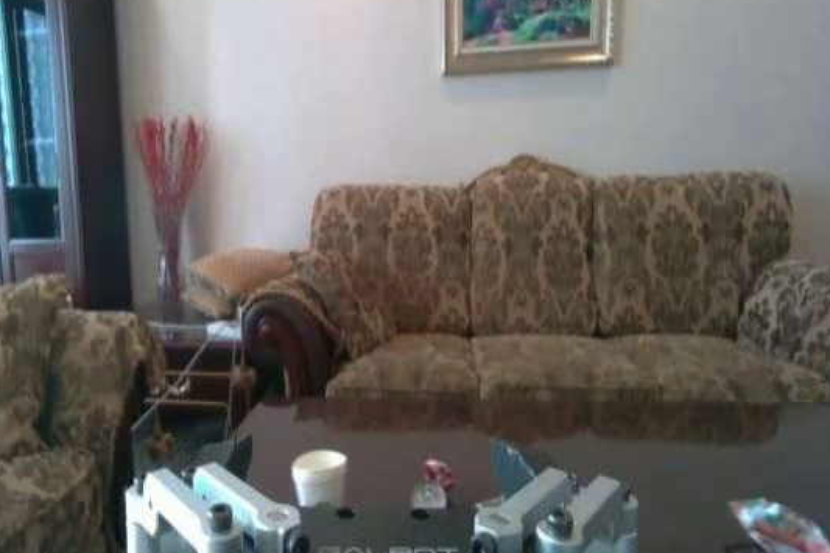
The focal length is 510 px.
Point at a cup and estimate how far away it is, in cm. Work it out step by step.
Position in the image: (316, 471)
Opposite edges: (293, 477), (344, 479)
Size in pixels = √((344 - 293)² + (479 - 477)²) = 51 px
Real size ≈ 7.6 cm
Depth = focal length · real size / size in pixels = 510 · 7.6 / 51 = 76.0 cm
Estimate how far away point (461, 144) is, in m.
2.520
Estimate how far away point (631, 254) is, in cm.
209.8
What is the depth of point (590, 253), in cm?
216.4
